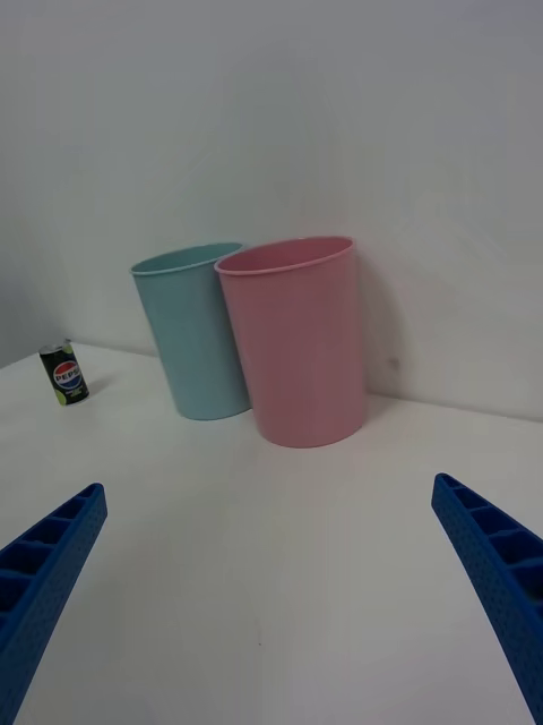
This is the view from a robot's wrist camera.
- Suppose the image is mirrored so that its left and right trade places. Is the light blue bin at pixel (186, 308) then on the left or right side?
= right
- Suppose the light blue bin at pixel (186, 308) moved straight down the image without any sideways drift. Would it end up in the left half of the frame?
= yes
